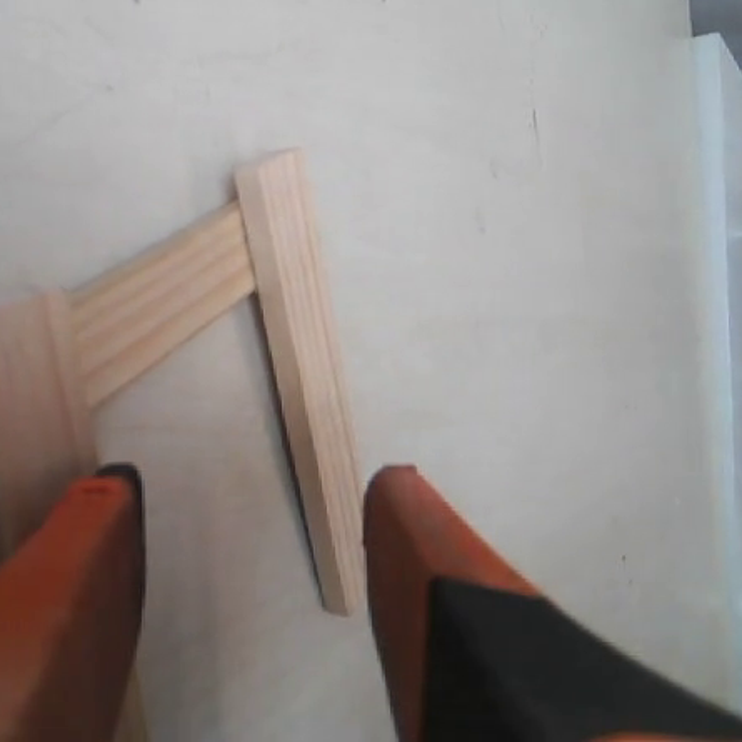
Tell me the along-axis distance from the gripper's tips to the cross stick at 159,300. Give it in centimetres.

about 4.6 centimetres

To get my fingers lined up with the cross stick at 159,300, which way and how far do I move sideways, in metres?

left: 0.019 metres

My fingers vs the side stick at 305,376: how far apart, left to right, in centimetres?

right: 1.1 centimetres

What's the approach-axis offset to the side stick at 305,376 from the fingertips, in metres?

about 0.069 metres

